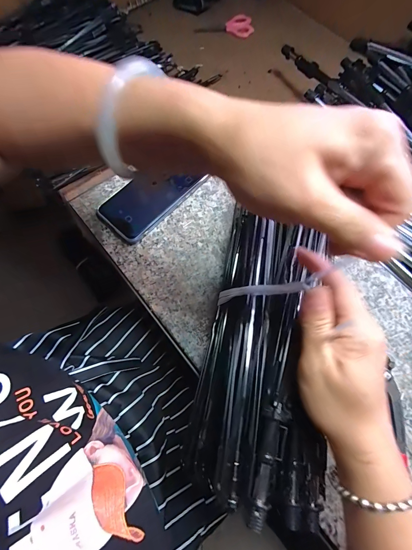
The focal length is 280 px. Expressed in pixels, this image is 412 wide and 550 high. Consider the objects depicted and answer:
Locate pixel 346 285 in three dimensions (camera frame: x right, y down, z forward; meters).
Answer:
(0.092, 0.007, 0.180)

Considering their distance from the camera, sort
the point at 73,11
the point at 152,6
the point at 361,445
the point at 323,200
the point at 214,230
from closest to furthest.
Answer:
the point at 323,200 → the point at 361,445 → the point at 214,230 → the point at 73,11 → the point at 152,6

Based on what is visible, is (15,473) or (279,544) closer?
(15,473)

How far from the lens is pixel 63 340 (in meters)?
0.438

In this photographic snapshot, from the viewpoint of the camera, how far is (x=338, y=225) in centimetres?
12.8

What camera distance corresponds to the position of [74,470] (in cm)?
17.7

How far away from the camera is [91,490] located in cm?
18.8

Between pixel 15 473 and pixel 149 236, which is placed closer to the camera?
pixel 15 473

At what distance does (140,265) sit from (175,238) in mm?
58

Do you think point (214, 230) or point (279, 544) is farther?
point (279, 544)

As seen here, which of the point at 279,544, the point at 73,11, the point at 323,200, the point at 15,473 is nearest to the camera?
the point at 323,200

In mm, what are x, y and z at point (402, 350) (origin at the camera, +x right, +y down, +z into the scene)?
(224, 86, 316)

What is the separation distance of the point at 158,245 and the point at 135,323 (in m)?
0.172

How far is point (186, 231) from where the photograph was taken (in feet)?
1.220

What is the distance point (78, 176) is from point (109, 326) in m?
0.240

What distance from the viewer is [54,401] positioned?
0.687 ft

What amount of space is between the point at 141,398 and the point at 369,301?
327mm

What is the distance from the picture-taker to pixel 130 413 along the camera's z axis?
1.200ft

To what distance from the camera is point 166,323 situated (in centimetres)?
32.9

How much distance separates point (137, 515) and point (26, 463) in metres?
0.098

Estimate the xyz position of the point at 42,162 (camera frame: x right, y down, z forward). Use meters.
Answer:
(-0.125, -0.086, 0.212)

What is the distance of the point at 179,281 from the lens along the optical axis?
1.139ft

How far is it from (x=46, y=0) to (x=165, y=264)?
19.17 inches
